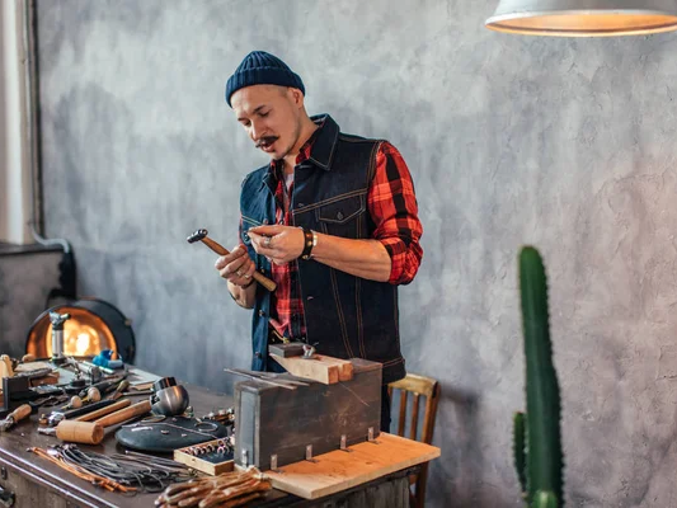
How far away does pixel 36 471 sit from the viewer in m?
2.46

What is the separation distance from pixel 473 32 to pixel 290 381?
5.97 feet

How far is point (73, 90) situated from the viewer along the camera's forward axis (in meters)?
5.58

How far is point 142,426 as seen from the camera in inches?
105

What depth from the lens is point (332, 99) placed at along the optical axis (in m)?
4.09

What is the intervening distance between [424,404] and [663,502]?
1073 millimetres

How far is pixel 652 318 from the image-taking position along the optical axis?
3.08 meters

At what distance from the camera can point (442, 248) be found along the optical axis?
372 centimetres

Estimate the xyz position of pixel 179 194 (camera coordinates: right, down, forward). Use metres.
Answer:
(-0.86, -0.32, 4.95)

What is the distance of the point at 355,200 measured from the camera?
2.77 meters

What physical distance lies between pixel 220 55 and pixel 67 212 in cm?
172

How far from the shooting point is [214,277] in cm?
479

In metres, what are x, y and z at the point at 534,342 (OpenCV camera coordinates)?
(0.23, 0.10, 1.06)

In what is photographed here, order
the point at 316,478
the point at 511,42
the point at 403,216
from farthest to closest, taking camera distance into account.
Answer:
the point at 511,42 > the point at 403,216 > the point at 316,478

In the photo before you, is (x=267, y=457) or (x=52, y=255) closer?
(x=267, y=457)

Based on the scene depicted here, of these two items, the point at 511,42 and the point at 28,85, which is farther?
the point at 28,85

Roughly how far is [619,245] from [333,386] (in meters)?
1.33

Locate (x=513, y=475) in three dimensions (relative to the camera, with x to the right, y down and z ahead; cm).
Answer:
(68, 86, 353)

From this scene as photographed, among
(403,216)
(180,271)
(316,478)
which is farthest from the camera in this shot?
(180,271)

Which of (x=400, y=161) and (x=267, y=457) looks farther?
(x=400, y=161)

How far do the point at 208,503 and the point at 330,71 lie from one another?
2.45m

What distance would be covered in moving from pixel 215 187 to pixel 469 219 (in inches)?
63.6

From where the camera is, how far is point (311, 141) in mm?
2833
